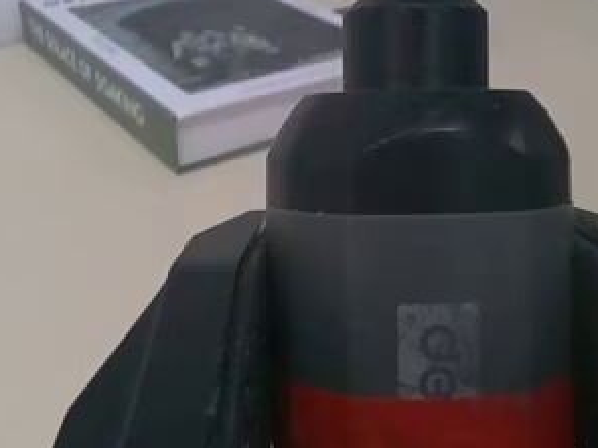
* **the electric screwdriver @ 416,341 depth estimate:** 7.4 cm
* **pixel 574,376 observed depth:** 8.3 cm
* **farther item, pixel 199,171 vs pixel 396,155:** pixel 199,171
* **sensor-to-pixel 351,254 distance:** 7.4 cm
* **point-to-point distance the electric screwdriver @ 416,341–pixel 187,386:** 2.1 cm
